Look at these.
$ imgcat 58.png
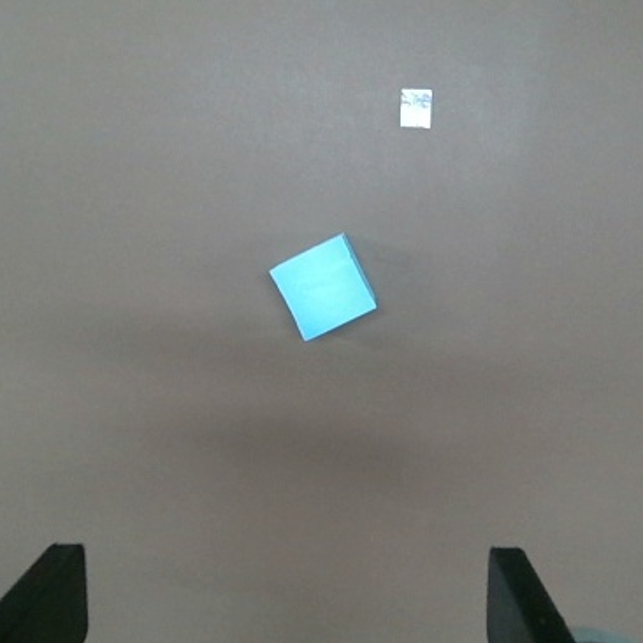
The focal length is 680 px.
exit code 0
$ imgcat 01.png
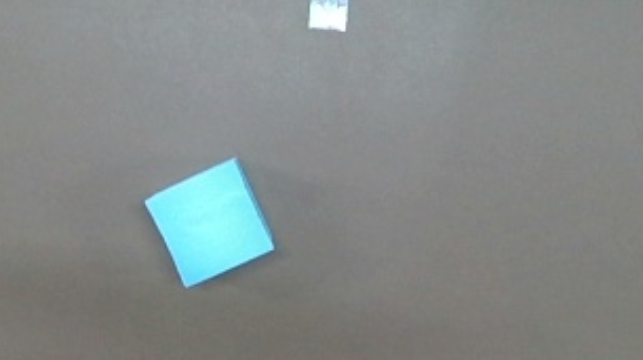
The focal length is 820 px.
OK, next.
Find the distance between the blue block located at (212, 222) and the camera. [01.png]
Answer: 0.504 m
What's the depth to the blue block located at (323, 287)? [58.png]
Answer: 0.513 m
